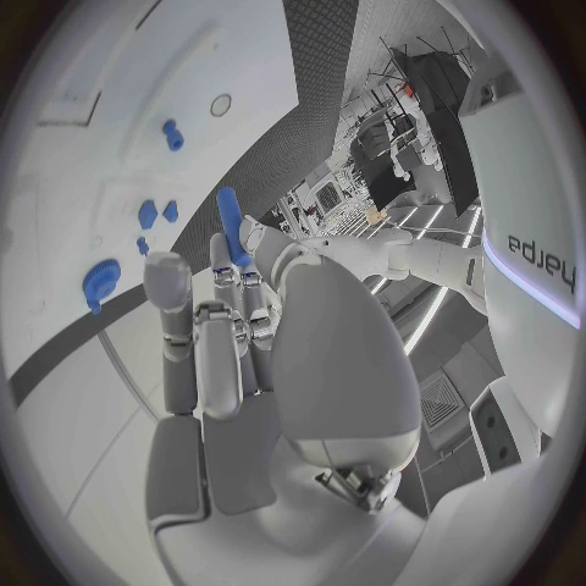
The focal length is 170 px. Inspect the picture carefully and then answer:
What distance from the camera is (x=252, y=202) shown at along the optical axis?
418 millimetres

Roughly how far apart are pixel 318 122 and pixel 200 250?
401 mm

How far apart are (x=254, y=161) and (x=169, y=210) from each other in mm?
165

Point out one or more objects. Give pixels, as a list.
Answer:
- small blue cylindrical peg [228, 221]

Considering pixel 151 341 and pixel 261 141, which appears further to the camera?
pixel 151 341

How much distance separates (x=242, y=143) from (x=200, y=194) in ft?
0.294

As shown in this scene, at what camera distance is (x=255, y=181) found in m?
0.328

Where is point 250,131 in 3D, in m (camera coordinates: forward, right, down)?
(0.173, -0.047, -0.170)

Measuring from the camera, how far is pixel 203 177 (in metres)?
0.187

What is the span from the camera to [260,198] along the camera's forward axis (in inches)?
17.34

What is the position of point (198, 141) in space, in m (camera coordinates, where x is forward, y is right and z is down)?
(0.128, -0.092, -0.126)

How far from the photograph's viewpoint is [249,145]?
201mm

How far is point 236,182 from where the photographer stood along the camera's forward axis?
27.6 centimetres

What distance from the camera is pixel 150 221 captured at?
0.140 m

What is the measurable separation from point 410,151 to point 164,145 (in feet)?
8.845

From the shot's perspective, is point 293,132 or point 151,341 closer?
point 293,132

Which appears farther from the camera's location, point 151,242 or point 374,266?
point 374,266

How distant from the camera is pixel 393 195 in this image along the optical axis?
2.639 m
